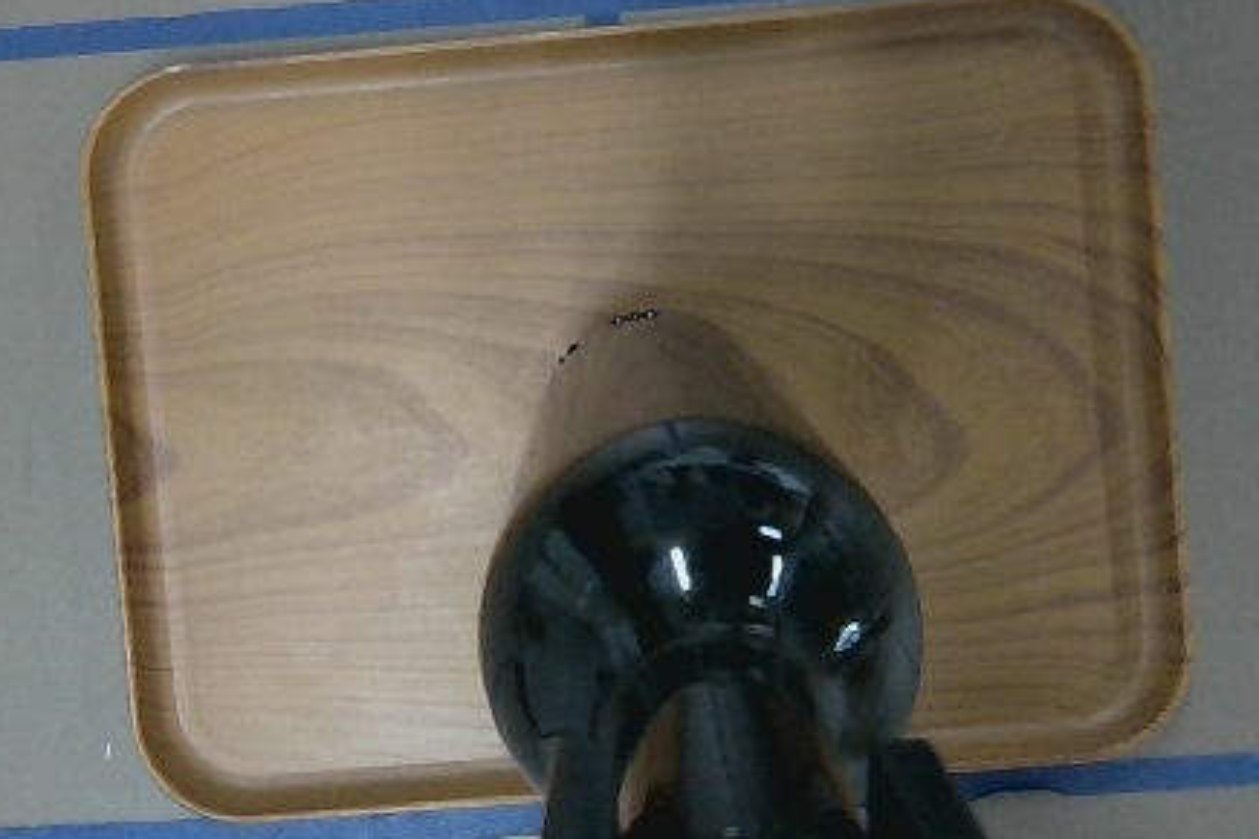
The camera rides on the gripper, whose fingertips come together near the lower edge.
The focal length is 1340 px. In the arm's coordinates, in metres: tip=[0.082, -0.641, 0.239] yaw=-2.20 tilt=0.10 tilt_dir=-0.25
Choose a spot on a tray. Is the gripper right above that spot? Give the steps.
Tray: at (354, 250)
Where the gripper would land: (745, 823)
Gap right in the picture ~ -0.106 m
Gap up in the picture ~ 0.084 m
Picture right, in the arm's axes = (cos(yaw), sin(yaw)) = (cos(-2.20), sin(-2.20)) = (-0.589, -0.808)
Picture up, in the arm's axes = (-sin(yaw), cos(yaw)) = (0.808, -0.589)
Move = gap right * picture right + gap up * picture up = -0.106 * (-0.589, -0.808) + 0.084 * (0.808, -0.589) = (0.130, 0.036) m
New position = tip + move = (0.082, -0.641) + (0.130, 0.036) = (0.212, -0.605) m
Length of the move = sqrt(0.130**2 + 0.036**2) = 0.135 m
Lined up (within 0.02 m)? 0.135 >= 0.02, so no
